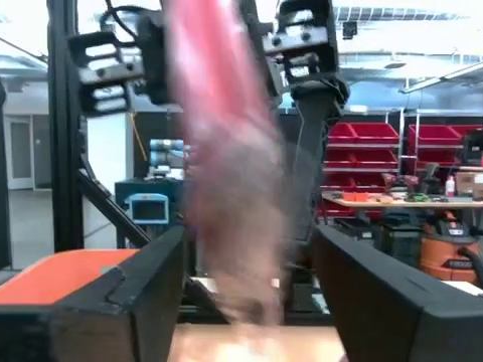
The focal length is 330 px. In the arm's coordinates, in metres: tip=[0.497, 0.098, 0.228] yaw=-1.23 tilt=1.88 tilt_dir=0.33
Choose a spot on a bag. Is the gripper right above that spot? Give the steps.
Bag: pixel (230, 151)
Where the gripper would land: (249, 268)
Error right in the picture ≈ -0.006 m
Error up in the picture ≈ -0.007 m, after correcting for the viewing angle (in raw pixels, the point is above the landing spot)
Picture right, in the arm's axes = (cos(yaw), sin(yaw)) = (cos(-1.23), sin(-1.23)) = (0.334, -0.942)
Picture up, in the arm's axes = (-sin(yaw), cos(yaw)) = (0.942, 0.334)
Move = error right × picture right + error up × picture up = -0.006 × (0.334, -0.942) + (-0.007) × (0.942, 0.334) = (-0.009, 0.003) m
Goal = tip + move = (0.497, 0.098) + (-0.009, 0.003) = (0.488, 0.101) m
Distance to move = √((-0.009)² + 0.003²) = 0.009 m
Lined up (within 0.02 m)? 0.009 < 0.02, so yes
